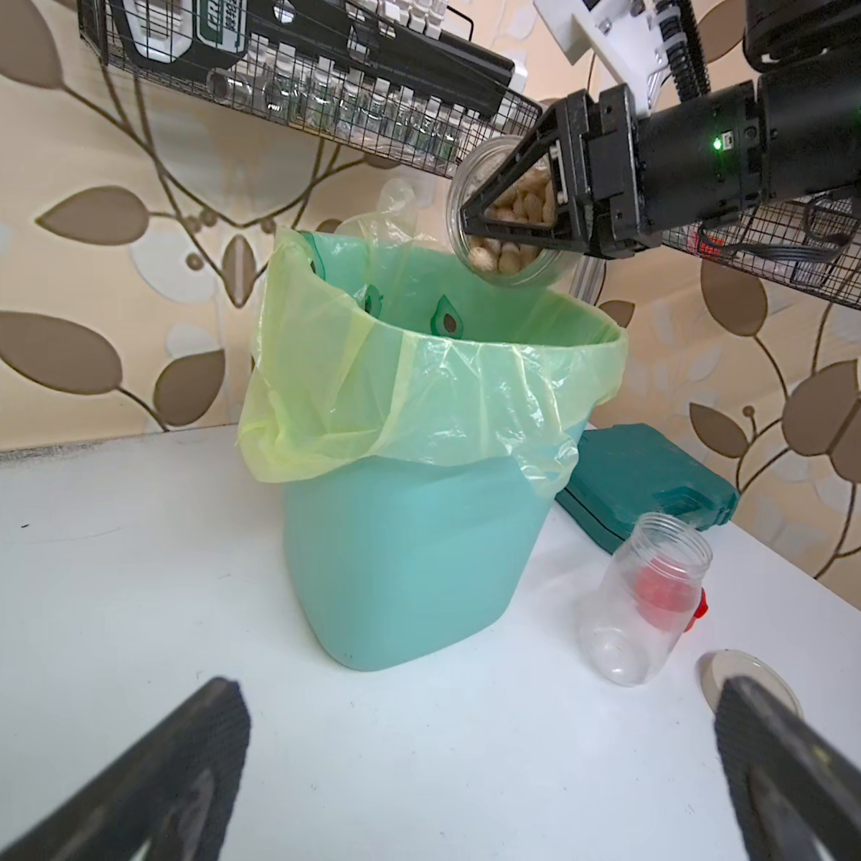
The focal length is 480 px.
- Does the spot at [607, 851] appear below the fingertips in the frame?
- yes
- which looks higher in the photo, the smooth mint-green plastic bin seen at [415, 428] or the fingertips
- the smooth mint-green plastic bin seen at [415, 428]
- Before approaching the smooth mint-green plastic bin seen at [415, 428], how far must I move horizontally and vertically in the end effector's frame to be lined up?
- 3.4 centimetres left; 2.1 centimetres down
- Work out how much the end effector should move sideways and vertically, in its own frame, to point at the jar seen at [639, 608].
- 12.5 centimetres right; 20.5 centimetres down
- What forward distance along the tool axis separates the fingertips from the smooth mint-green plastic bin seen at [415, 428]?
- about 15.3 centimetres
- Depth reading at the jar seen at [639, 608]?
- about 38.4 centimetres
